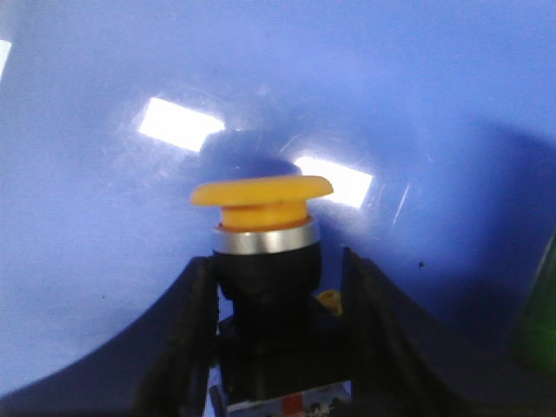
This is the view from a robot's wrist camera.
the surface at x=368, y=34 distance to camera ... 16 cm
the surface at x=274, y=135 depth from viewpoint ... 16 cm
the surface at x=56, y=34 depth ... 15 cm
